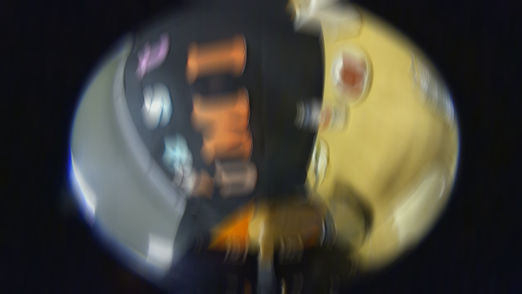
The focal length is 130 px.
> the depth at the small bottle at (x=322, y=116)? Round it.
14 in
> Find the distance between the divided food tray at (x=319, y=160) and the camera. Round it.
26 in
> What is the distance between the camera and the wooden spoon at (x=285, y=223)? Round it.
3 in
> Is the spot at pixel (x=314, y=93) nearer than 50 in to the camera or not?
Yep
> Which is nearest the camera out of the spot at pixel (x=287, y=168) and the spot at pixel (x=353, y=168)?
The spot at pixel (x=353, y=168)
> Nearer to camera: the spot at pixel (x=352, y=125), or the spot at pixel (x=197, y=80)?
The spot at pixel (x=352, y=125)
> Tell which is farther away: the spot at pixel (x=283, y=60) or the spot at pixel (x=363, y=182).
The spot at pixel (x=283, y=60)
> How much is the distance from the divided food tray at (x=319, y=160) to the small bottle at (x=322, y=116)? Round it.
15 in
